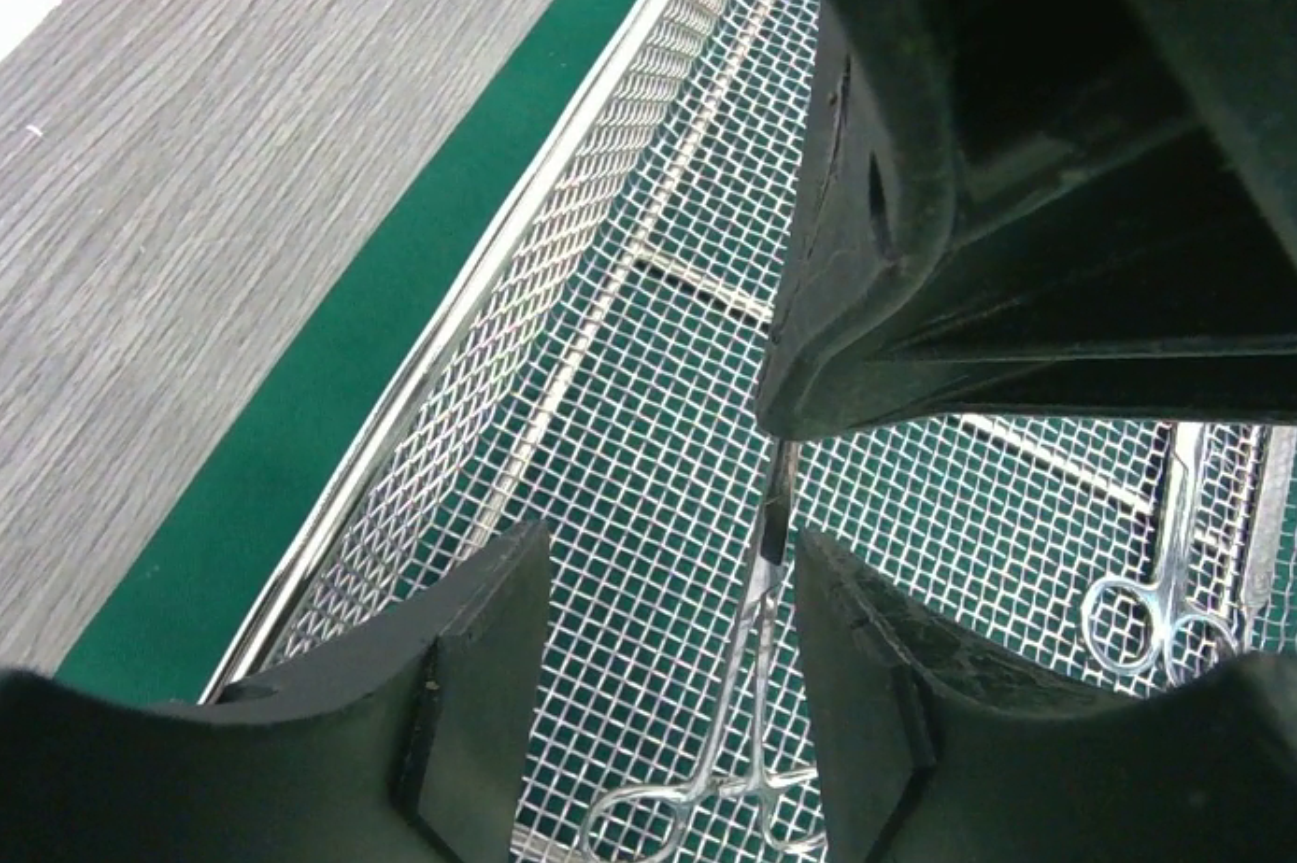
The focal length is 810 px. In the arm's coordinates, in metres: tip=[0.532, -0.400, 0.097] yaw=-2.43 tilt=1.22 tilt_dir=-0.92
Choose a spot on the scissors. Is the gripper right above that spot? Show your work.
Scissors: at (757, 787)
Spot straight below the gripper: (670, 539)
Gap right in the picture: about 0.033 m
Gap up in the picture: about -0.047 m
Picture right, in the arm's axes = (cos(yaw), sin(yaw)) = (cos(-2.43), sin(-2.43)) = (-0.757, -0.653)
Picture up, in the arm's axes = (-sin(yaw), cos(yaw)) = (0.653, -0.757)
Move = gap right * picture right + gap up * picture up = 0.033 * (-0.757, -0.653) + (-0.047) * (0.653, -0.757) = (-0.056, 0.014) m
Goal = tip + move = (0.532, -0.400) + (-0.056, 0.014) = (0.476, -0.386) m
Length of the move = sqrt((-0.056)^2 + 0.014^2) = 0.058 m
Lined up (within 0.02 m)? 0.058 >= 0.02, so no
